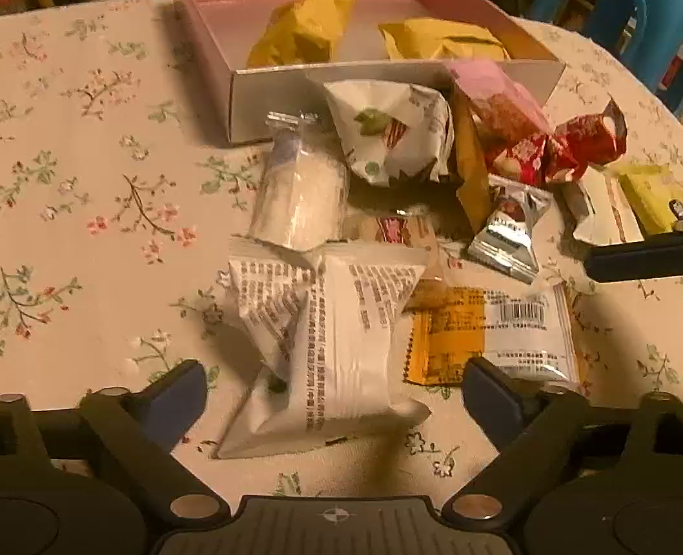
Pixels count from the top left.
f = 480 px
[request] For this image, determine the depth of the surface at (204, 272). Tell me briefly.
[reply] About 20.7 cm from the camera.
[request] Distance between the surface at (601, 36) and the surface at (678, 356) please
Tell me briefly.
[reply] About 109.3 cm, straight-line.
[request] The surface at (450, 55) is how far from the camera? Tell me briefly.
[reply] The depth is 29.9 cm.
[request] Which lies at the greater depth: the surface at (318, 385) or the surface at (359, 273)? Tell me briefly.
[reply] That's the surface at (359, 273).
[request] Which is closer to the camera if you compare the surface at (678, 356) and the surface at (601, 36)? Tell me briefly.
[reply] The surface at (678, 356), by the look of it.
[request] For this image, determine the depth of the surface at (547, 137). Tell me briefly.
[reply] Maybe 25.5 cm.
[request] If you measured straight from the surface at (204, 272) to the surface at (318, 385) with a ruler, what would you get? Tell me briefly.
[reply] I get 9.0 cm.
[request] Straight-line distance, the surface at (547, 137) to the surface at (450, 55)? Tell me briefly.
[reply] Looks like 9.4 cm.
